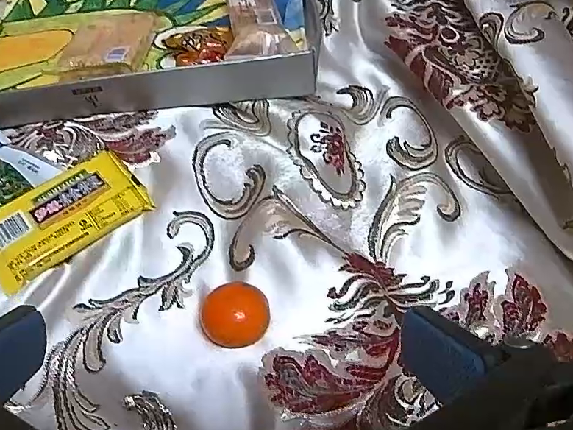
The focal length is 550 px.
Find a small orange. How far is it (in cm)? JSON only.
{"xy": [234, 313], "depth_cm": 26.3}
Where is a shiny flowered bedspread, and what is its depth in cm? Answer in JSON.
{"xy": [401, 171], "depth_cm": 34.7}
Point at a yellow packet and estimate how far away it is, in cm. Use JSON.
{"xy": [63, 219], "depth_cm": 33.4}
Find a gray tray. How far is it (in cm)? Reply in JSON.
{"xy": [144, 94], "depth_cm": 39.9}
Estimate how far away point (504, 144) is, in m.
0.312
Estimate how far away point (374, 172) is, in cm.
34.8
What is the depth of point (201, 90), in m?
0.397
